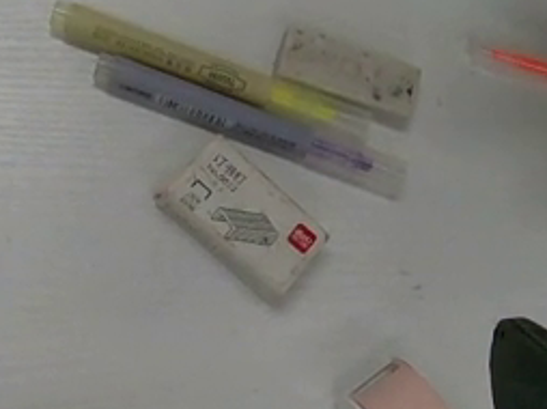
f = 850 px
If the white labelled eraser is to end up where the small beige block seen at (x=347, y=72) is now, must it go right or left in the camera view? right
Would pulling the yellow stick seen at (x=188, y=61) to the left bring it closer to the centre of the photo? no
To narrow the gap between the small beige block seen at (x=347, y=72) and the white labelled eraser by nudging only the white labelled eraser, which side of the white labelled eraser do you touch, left or right, in the camera's view? left
